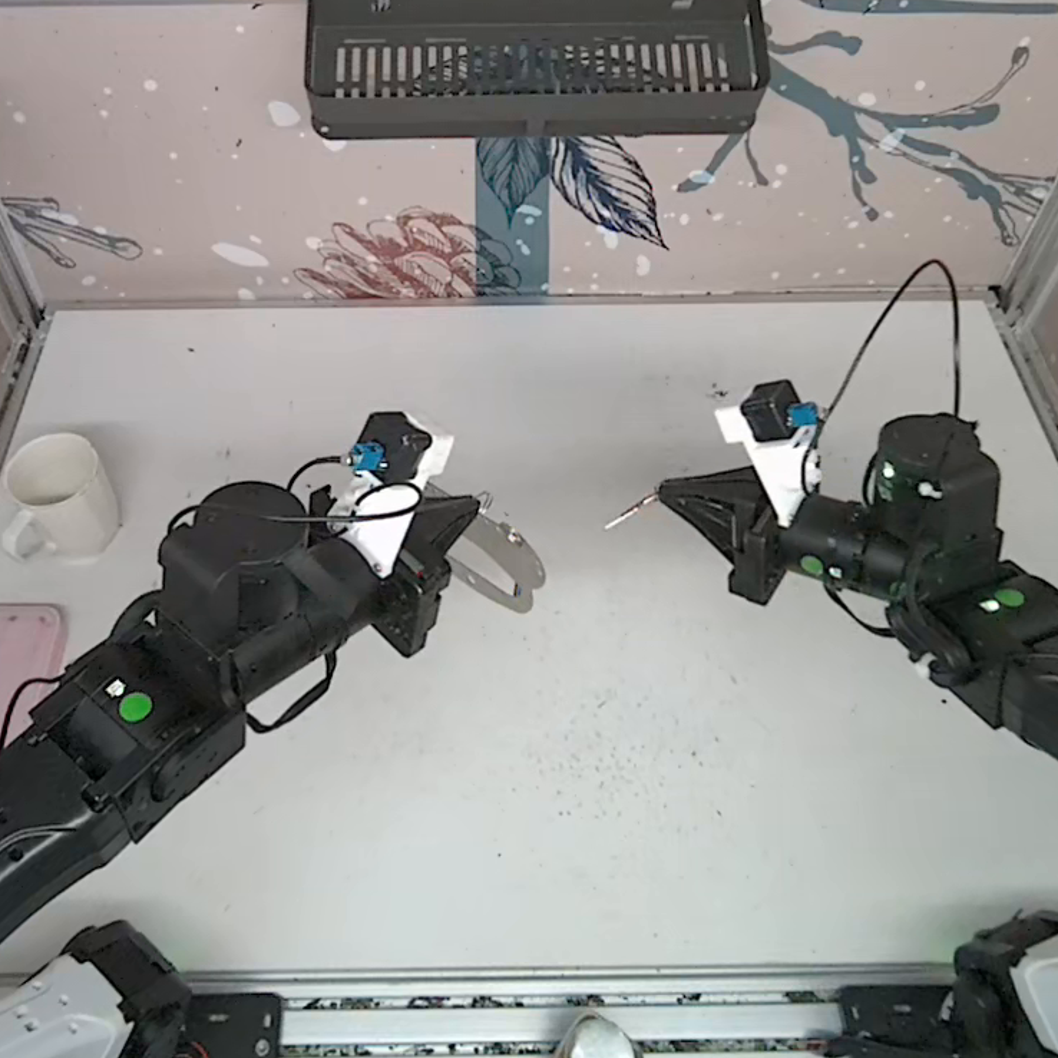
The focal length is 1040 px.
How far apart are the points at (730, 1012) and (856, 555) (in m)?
0.37
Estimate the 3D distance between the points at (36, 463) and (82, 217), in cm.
35.9
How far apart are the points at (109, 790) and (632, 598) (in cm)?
60.2
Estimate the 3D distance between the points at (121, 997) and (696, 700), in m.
0.51
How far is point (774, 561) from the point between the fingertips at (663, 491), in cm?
10.4
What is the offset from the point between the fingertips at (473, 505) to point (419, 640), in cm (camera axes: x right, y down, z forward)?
-3.3, 7.3, -7.0
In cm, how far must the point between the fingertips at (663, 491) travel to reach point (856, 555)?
14.9
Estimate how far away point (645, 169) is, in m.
1.17
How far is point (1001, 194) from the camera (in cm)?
118.3
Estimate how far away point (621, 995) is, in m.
0.78
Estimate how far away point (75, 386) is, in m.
1.19
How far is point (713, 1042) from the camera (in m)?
0.76
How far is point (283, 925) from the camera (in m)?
0.82
